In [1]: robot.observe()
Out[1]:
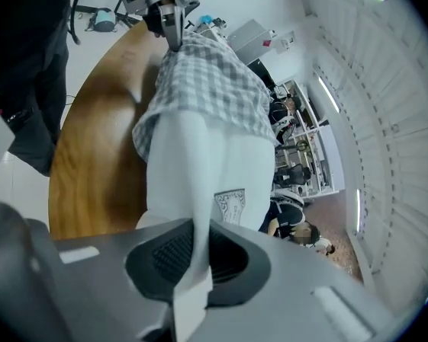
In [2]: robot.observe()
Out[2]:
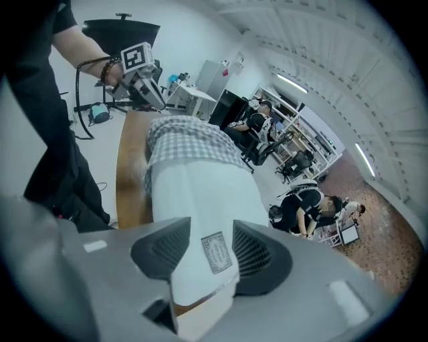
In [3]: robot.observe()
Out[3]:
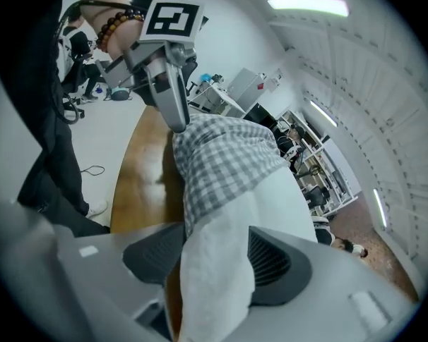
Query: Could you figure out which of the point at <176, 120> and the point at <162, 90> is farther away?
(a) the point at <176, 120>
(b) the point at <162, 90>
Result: a
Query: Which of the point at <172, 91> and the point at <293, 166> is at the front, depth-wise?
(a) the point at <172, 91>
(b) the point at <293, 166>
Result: a
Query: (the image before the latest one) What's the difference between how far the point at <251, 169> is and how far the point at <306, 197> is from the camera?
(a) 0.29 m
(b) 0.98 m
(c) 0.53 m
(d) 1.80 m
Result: b
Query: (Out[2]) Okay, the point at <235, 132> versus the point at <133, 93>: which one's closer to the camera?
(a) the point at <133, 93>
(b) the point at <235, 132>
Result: a
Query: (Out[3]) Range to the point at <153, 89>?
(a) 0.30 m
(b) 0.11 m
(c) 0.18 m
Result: b
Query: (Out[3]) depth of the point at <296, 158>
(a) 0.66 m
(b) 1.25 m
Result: b
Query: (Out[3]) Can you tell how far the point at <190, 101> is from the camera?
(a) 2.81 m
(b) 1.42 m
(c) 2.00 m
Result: c
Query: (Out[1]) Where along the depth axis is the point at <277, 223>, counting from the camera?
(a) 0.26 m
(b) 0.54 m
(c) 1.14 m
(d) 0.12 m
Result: c
